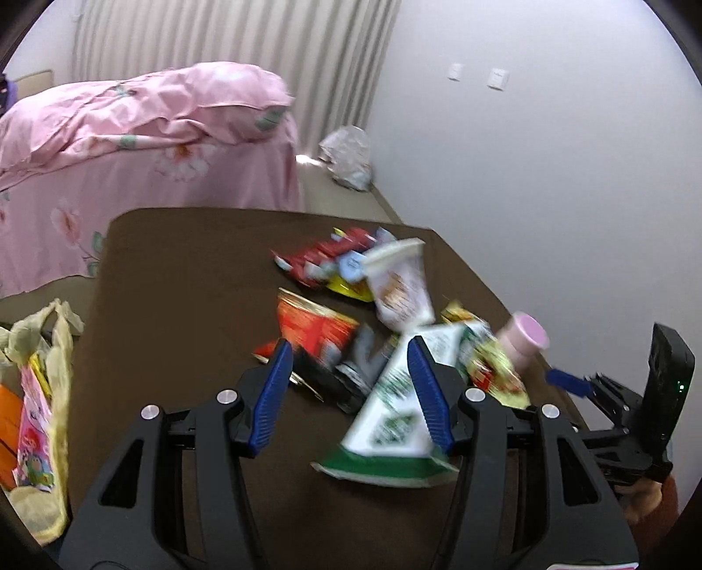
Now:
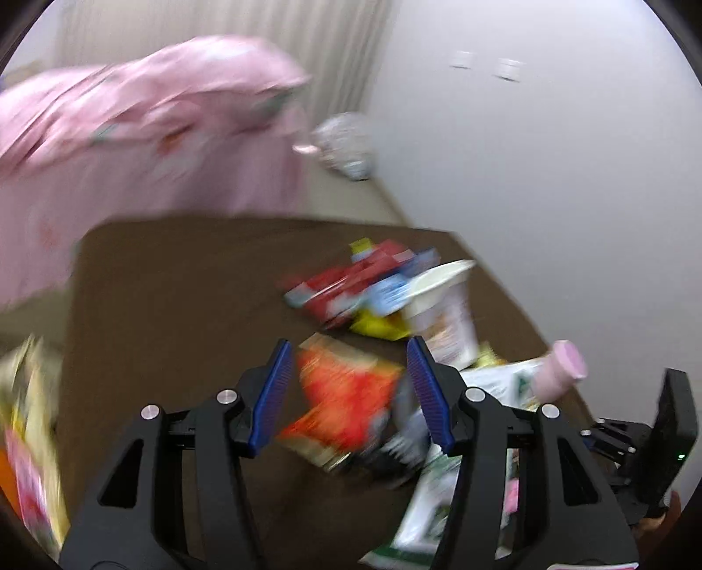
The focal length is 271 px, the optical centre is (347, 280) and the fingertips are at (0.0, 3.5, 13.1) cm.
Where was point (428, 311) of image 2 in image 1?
[382, 276]
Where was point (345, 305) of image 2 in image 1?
[319, 273]
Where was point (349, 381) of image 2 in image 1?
[312, 322]
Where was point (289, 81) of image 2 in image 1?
[283, 99]
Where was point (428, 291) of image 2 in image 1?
[380, 259]
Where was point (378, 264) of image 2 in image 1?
[348, 242]
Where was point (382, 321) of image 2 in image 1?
[349, 286]
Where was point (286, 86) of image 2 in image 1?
[281, 104]
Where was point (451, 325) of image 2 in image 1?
[404, 288]
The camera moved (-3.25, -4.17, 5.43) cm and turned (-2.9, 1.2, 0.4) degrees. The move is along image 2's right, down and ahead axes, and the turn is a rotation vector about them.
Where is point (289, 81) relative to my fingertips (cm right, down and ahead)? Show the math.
Same point in image 1: (283, 99)
Lens distortion: too large to triangulate
Depth by eye ≈ 21.8 cm
Right of the camera ≈ -6.0 cm
Down from the camera ≈ -20.5 cm
From the fingertips = (right, down, depth) - fingertips = (-6.0, -20.5, 21.8) - (0.0, 3.5, 13.1) = (-6.0, -24.0, 8.7) cm
Is that point where the fingertips would close? no
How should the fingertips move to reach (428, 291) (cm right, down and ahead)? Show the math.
Same point in image 1: (380, 259)
Lens distortion: small
With the camera's turn undone = (380, 259) rotated by (2.9, -1.2, -0.4) degrees = (374, 245)
Disparity in x = 374 - 428 = -54 px
Pixels from centre = 374 - 347 = 27 px
Depth = (focal length * move right - pixels from centre * move ahead) / disparity = (271 * (-3.25) - 27 * 5.43) / (-54) = (-880.75 - 146.61) / (-54) = -1027.36 / (-54) = 19.0 cm
Right of the camera ≈ 5.9 cm
Down from the camera ≈ 0.8 cm
From the fingertips = (right, down, depth) - fingertips = (5.9, 0.8, 19.0) - (0.0, 3.5, 13.1) = (5.9, -2.7, 5.9) cm
Is that point where the fingertips would close? no
